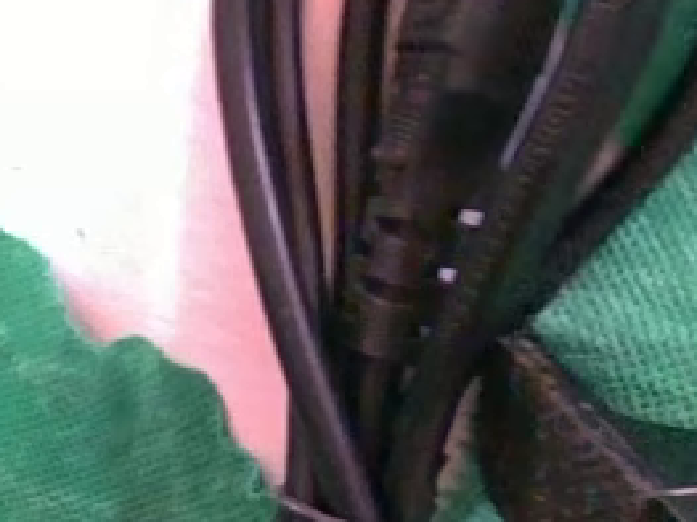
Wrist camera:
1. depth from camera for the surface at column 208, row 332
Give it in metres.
The camera is 0.162 m from the surface at column 208, row 332.
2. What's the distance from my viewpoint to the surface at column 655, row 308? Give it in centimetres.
Looks like 15.6 cm.
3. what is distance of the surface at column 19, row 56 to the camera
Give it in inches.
It's 6.5 in away.
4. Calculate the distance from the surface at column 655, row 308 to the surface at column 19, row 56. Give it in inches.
Straight line: 3.7 in.
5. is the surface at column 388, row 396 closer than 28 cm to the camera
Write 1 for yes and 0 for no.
1
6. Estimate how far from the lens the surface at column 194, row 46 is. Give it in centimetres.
16.1 cm, roughly.
